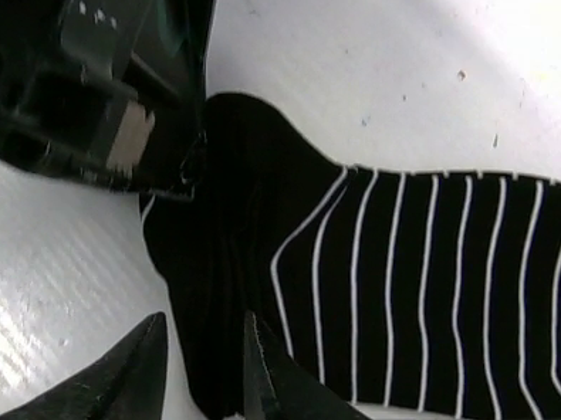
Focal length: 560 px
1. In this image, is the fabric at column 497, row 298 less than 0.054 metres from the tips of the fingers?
No.
